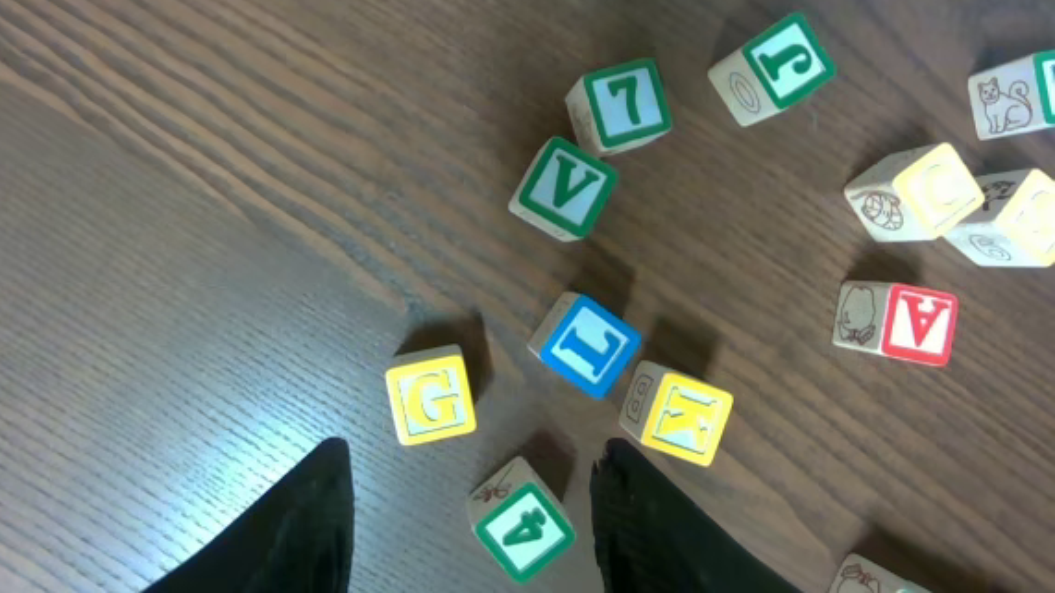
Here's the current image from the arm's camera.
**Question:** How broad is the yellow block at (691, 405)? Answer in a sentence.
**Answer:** The real-world width of the yellow block at (691, 405) is close to 2.9 cm.

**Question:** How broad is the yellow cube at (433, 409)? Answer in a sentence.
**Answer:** The real-world width of the yellow cube at (433, 409) is close to 3.0 cm.

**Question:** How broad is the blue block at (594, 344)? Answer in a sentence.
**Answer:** The real-world width of the blue block at (594, 344) is close to 3.1 cm.

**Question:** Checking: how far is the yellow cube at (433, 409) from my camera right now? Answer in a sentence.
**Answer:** The yellow cube at (433, 409) sits 22.7 cm from the camera.

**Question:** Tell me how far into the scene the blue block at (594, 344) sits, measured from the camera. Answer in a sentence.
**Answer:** In camera coordinates, the blue block at (594, 344) has a depth of 23.0 cm.

